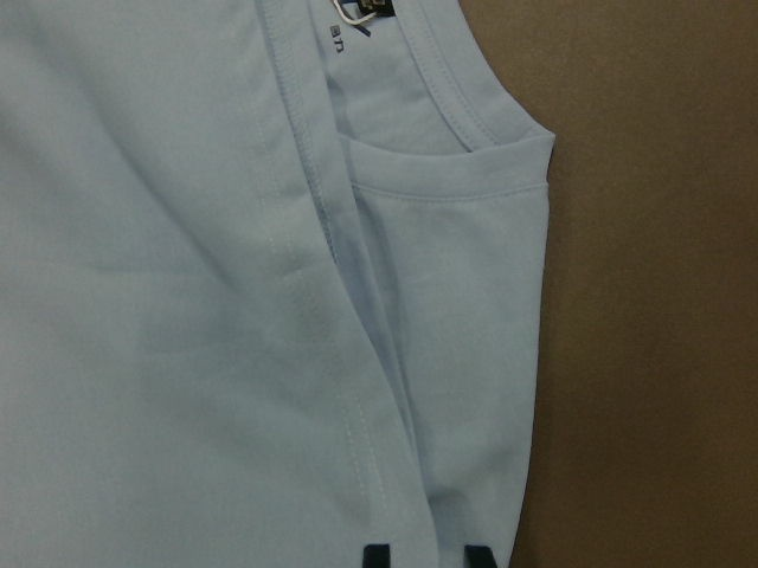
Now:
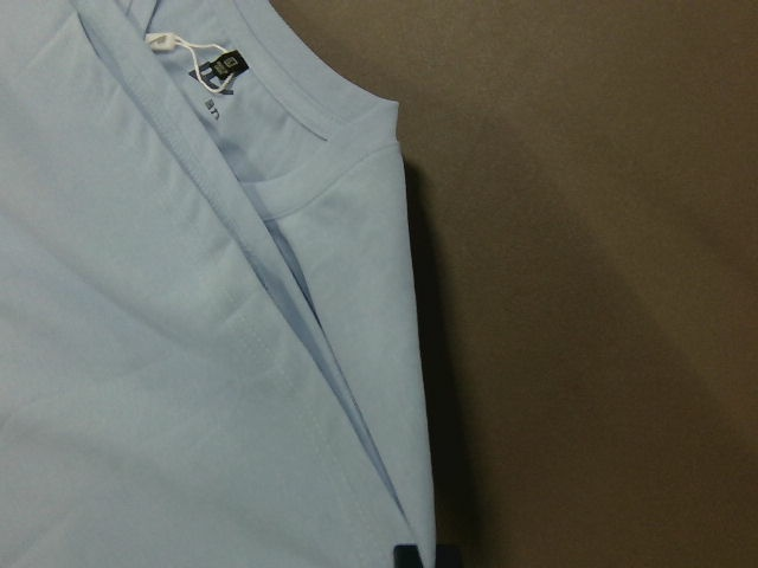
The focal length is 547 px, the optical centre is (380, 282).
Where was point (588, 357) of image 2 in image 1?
[714, 472]
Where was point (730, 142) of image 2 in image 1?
out of view
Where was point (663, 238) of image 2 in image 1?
out of view
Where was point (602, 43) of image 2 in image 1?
out of view
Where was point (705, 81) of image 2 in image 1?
out of view
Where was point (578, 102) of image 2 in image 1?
out of view
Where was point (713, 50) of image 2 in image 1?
out of view
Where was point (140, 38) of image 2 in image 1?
out of view
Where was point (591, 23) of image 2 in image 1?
out of view
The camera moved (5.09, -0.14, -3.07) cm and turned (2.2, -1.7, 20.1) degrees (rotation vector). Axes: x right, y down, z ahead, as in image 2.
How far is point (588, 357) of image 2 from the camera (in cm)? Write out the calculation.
In image 1: (714, 472)
Lens distortion: small
Without the rotation = (714, 472) rotated by (-2.2, 1.7, -20.1) degrees = (790, 366)
Shift in x = 790 − 588 = 202 px
Pixels from centre = 790 − 380 = 410 px
Depth = (focal length × move right − pixels from centre × move ahead) / shift = (547 × 5.09 − 410 × (-3.07)) / 202 = (2784.23 − (-1258.7)) / 202 = 4042.93 / 202 = 20.0 cm
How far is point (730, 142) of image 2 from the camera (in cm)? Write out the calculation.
In image 1: out of view, so can't triangulate
Depth ≈ 19.2 cm
